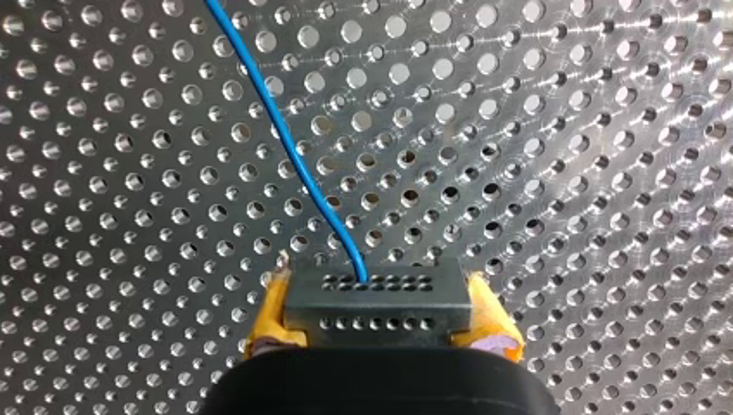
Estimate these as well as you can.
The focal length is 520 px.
viewer distance to the dark connector at (377, 300): 12.9 cm.
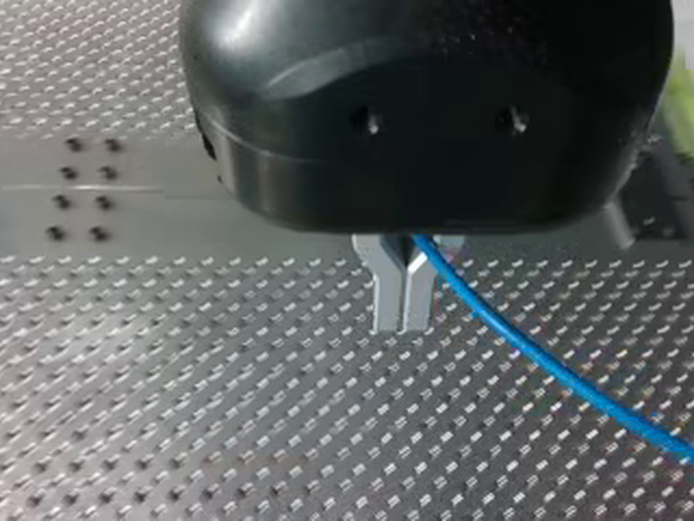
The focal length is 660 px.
viewer distance to point (460, 467): 41.9 cm.
